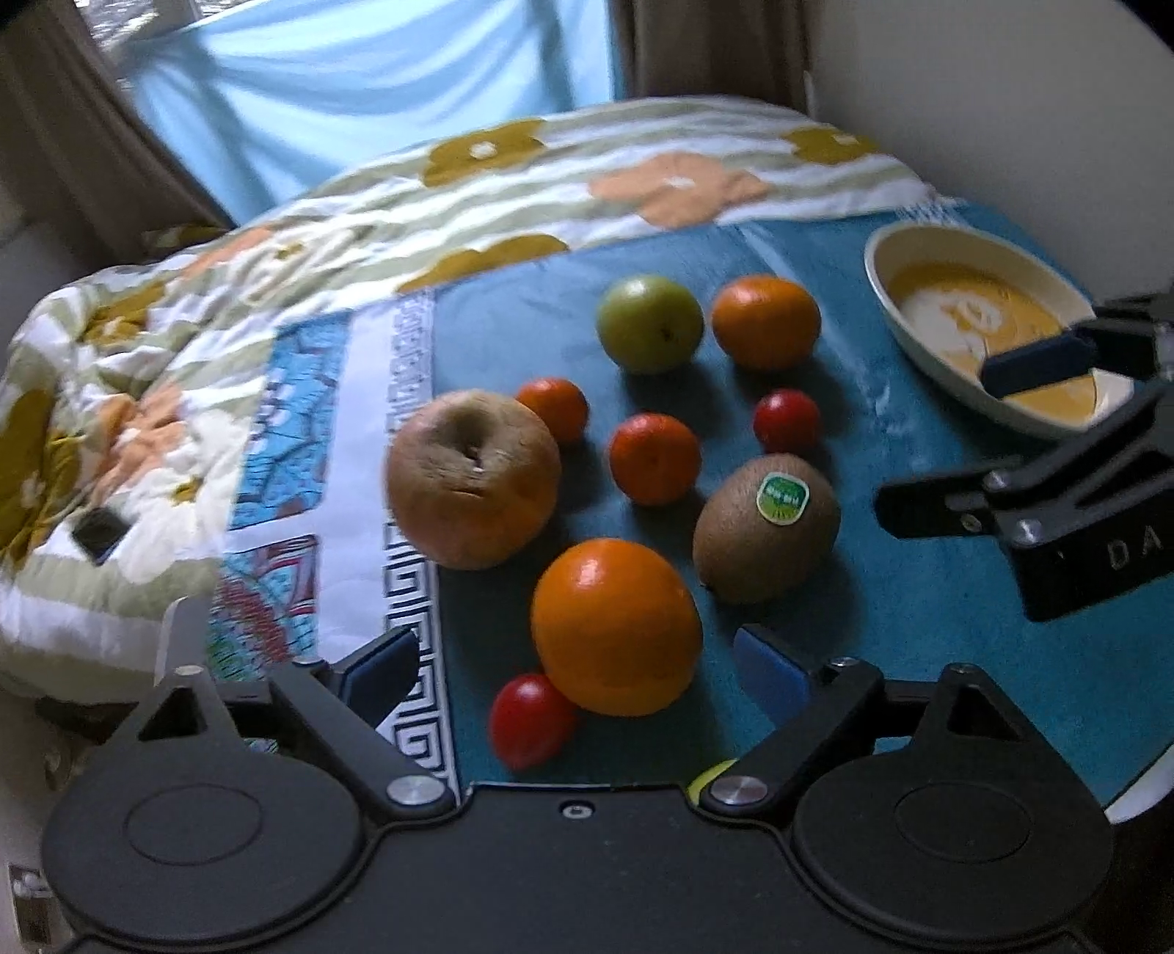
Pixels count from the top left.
From the camera's view, to reach the cherry tomato @ [529, 720], which way must the bowl @ [892, 250] travel horizontally?
left
Tell me whether the cherry tomato @ [529, 720] needs to go down or up in the image to reach the bowl @ [892, 250].
up
To end up at the bowl @ [892, 250], should the wrinkled apple be nudged left or right?
right
Looking at the gripper camera image, is the wrinkled apple wider than 36 millimetres? Write 1 for yes and 0 for no.
1
